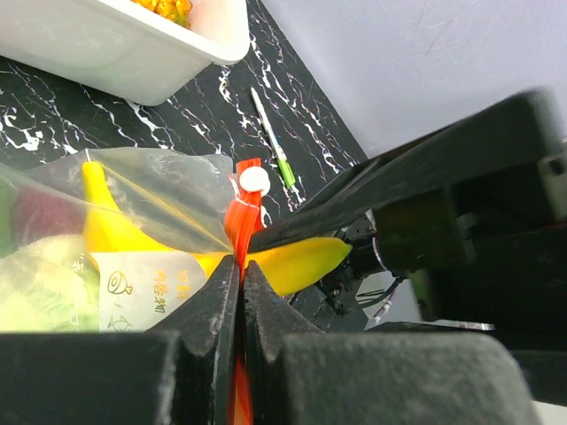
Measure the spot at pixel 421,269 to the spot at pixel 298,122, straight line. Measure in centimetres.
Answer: 50.1 centimetres
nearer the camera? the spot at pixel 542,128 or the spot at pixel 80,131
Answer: the spot at pixel 542,128
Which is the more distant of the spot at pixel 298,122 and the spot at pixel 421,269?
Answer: the spot at pixel 298,122
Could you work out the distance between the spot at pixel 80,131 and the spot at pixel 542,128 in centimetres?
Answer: 38.8 centimetres
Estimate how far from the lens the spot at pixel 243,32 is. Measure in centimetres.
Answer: 38.7 centimetres
